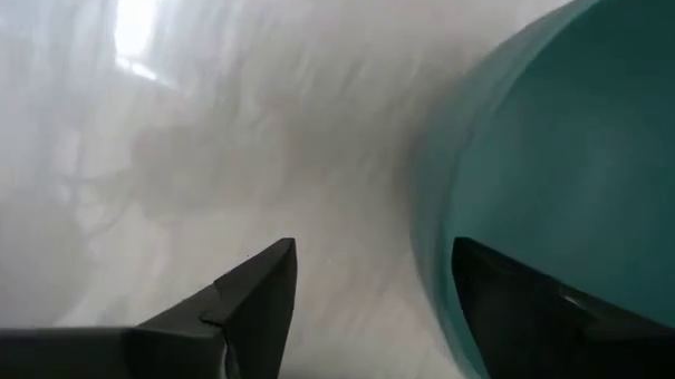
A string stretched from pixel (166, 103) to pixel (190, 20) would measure 3.3 cm.
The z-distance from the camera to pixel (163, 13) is 13.8 cm.
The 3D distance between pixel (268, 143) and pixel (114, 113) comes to 6.0 cm.
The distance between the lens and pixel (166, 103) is 14.5 cm.
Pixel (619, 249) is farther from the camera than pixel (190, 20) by 3.3 cm.
